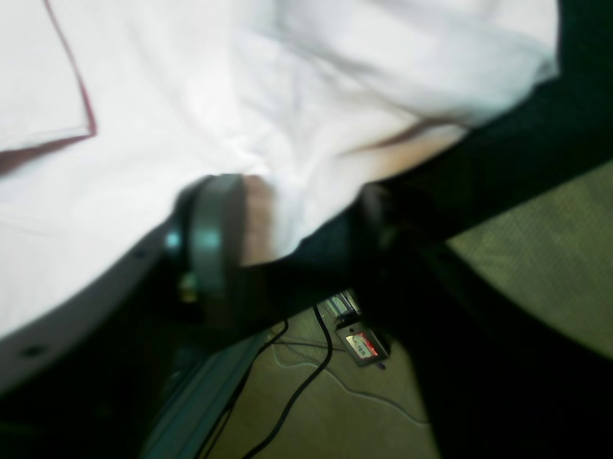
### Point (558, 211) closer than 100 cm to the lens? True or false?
true

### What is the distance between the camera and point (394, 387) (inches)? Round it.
40 in

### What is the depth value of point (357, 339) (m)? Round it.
0.90 m

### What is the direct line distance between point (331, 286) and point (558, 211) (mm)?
878 mm

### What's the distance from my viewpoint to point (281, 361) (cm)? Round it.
107 cm

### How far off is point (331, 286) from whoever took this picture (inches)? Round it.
5 in

